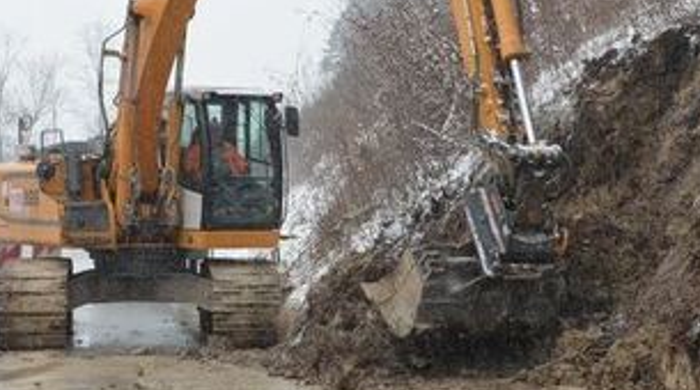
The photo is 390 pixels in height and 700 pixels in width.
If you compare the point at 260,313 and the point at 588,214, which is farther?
the point at 260,313

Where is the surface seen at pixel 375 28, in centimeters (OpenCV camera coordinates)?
(30, -194, 1558)

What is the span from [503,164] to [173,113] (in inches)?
251

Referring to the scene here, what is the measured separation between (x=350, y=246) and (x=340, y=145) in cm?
414

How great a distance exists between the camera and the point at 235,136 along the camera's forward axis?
14814 mm

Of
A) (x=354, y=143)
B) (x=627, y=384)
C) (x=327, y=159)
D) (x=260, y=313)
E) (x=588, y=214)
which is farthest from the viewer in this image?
(x=327, y=159)

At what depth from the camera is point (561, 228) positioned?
9877 mm

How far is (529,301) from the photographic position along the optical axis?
9211mm

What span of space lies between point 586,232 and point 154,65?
5387 millimetres

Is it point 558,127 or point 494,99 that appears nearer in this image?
point 494,99

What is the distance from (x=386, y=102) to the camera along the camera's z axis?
53.2 ft

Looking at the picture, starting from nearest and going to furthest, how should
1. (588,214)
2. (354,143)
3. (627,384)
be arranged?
(627,384), (588,214), (354,143)

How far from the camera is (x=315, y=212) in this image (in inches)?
931

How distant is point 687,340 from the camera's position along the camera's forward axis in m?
7.90

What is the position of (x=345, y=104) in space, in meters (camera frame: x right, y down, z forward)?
(-0.08, -1.69, 24.99)

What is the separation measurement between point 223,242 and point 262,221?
0.52 meters

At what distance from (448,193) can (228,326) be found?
9.32 ft

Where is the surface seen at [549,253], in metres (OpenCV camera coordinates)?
(1.32, 0.39, 8.93)

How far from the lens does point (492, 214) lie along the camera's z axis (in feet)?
29.2

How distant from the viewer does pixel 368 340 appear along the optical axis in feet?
34.0

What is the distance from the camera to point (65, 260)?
14032 millimetres

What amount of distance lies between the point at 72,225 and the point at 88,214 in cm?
20

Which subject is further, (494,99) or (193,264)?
(193,264)
